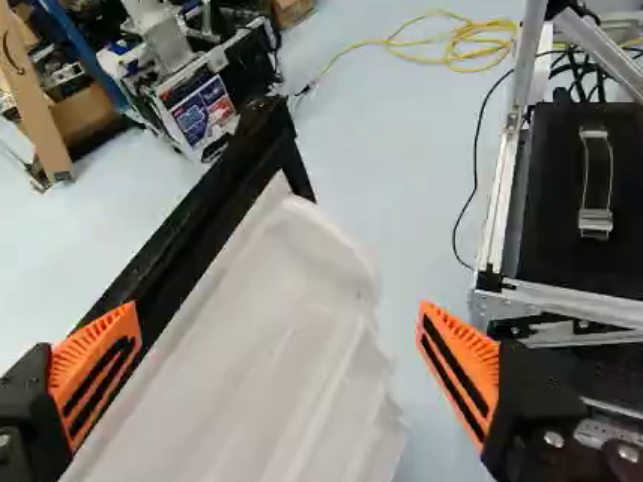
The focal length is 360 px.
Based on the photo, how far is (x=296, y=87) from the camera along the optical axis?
1.830m

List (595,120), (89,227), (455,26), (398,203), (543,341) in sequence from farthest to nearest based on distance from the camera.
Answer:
(455,26), (89,227), (398,203), (595,120), (543,341)

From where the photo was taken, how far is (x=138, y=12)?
3.987 ft

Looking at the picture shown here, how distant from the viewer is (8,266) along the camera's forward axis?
1.511 meters

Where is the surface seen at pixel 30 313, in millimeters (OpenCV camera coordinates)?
(-1160, 291, 1294)

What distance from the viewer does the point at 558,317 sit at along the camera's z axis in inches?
17.10

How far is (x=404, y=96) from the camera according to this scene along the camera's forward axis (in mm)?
1573

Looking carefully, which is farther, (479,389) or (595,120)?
(595,120)

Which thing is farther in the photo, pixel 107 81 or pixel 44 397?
pixel 107 81

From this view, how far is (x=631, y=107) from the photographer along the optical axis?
542 mm

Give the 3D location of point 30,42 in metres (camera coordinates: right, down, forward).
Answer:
(-1.795, -1.233, 1.960)

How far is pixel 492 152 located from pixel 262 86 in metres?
0.929

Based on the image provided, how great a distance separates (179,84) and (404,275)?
3.392 feet

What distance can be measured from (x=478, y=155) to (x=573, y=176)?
2.728 ft

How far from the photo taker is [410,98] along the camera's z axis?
1557 mm

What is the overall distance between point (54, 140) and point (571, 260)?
7.164 ft

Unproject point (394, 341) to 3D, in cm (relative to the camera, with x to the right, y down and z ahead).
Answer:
(18.1, 25.7, 95.6)

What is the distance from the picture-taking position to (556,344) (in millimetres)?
455

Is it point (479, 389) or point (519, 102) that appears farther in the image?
point (519, 102)

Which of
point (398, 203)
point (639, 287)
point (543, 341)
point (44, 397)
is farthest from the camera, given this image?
point (398, 203)

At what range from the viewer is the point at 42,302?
131.5cm

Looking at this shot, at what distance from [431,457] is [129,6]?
164.6 cm

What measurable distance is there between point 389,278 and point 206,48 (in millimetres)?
1135
